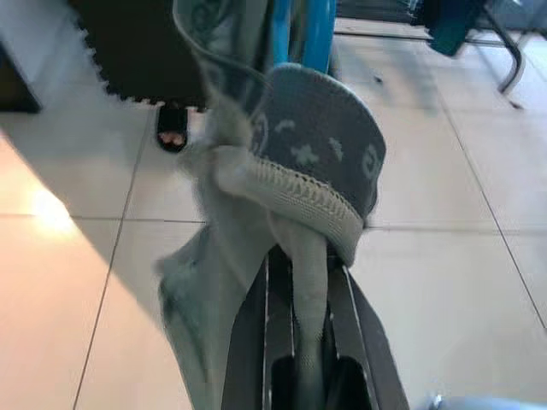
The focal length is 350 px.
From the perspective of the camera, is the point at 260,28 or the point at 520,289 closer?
the point at 260,28

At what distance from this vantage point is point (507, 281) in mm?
960

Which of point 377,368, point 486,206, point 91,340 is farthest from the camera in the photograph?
point 486,206

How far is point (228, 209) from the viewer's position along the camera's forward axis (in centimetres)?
11.4

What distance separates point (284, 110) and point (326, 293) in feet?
0.134

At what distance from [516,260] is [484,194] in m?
0.253

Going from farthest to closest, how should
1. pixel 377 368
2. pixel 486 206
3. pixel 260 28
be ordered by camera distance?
1. pixel 486 206
2. pixel 260 28
3. pixel 377 368

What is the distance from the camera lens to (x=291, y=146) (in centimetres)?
7.6

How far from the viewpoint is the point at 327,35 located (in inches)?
3.91

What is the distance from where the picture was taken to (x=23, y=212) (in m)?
0.906

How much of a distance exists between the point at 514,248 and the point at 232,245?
1.172 metres

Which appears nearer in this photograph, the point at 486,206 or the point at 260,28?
the point at 260,28

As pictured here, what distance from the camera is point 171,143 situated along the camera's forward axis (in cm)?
106.4

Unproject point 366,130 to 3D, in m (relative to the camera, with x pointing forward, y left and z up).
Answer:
(0.078, -0.020, 0.017)

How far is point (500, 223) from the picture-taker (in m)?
1.084

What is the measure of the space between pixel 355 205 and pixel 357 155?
11 mm

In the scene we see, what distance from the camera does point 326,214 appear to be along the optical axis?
2.89 inches

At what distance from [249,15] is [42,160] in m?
1.086

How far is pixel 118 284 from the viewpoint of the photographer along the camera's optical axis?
0.845 metres

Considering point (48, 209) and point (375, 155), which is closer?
point (375, 155)

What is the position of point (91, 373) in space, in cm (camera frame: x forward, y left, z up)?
(74.1, 39.3, -36.2)

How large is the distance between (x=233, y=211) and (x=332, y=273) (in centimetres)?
4.4

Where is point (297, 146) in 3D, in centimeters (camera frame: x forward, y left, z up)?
(7.6, -0.5, 1.3)
